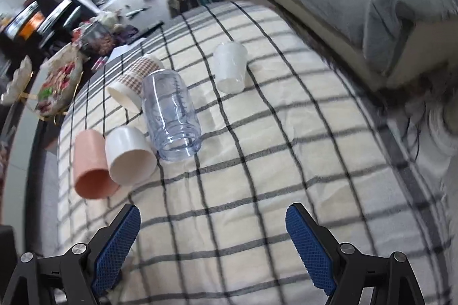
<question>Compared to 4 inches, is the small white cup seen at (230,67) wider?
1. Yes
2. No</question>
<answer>2</answer>
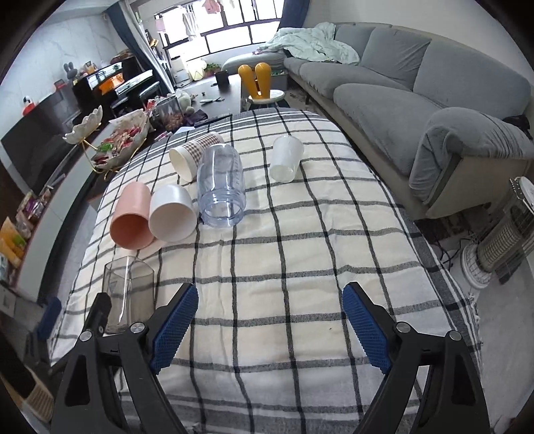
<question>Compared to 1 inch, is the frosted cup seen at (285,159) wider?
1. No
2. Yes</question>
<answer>2</answer>
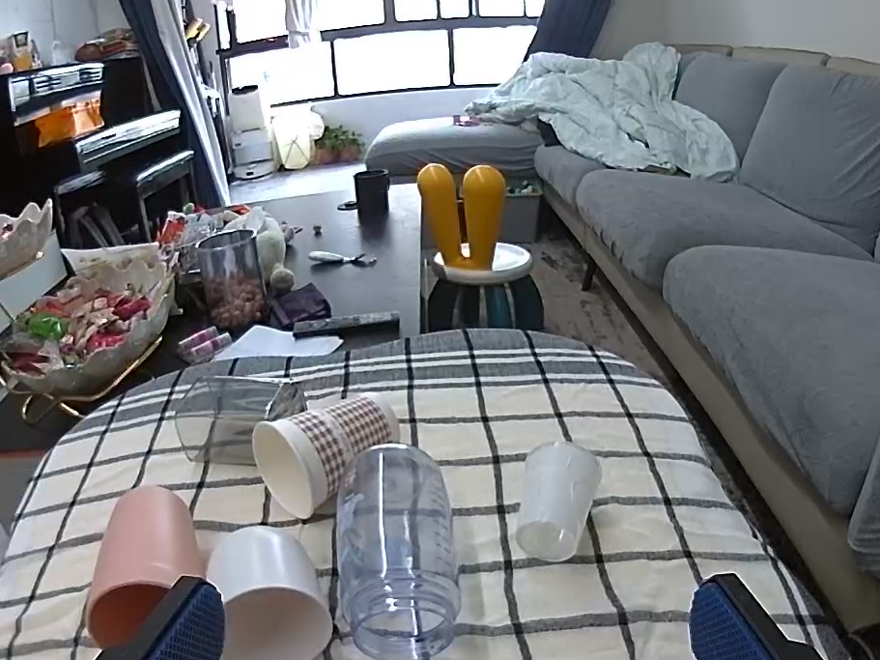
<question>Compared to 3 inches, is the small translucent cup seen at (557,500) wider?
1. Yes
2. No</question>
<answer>2</answer>
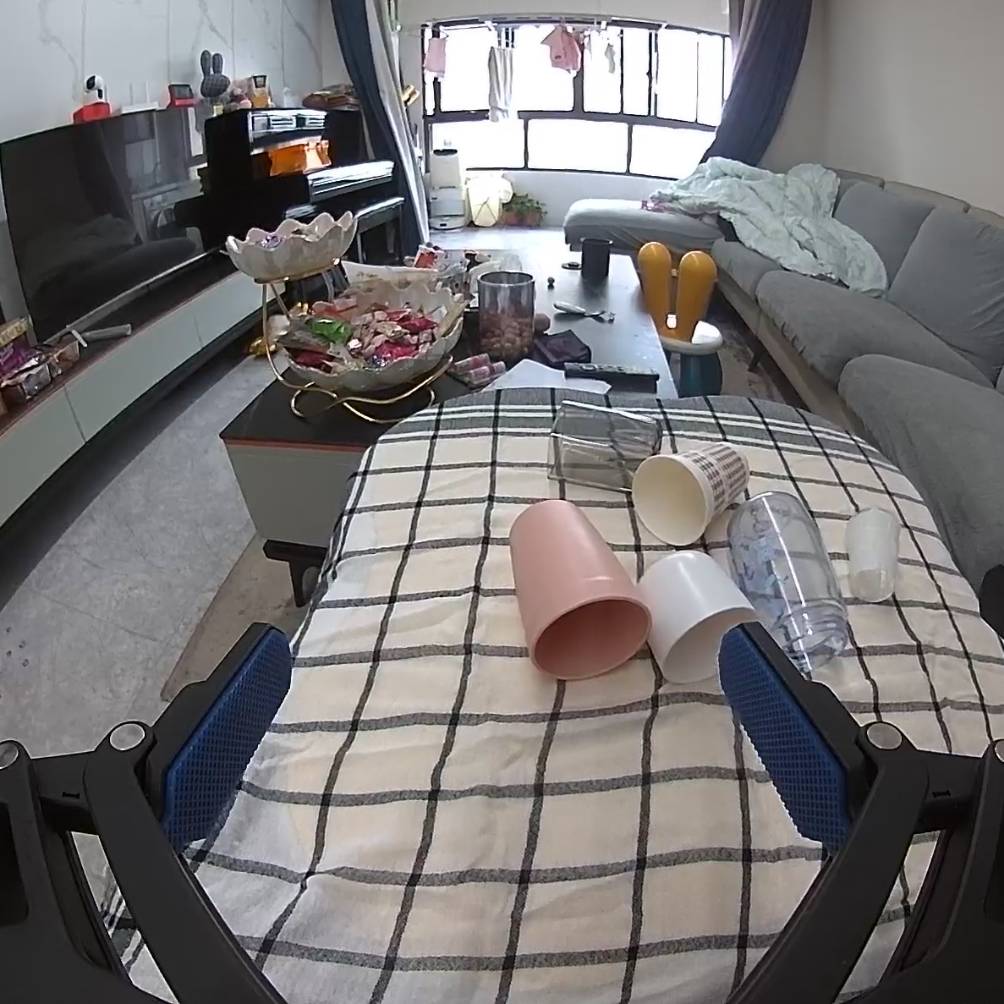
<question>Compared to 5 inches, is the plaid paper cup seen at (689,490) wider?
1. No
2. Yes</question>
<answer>1</answer>
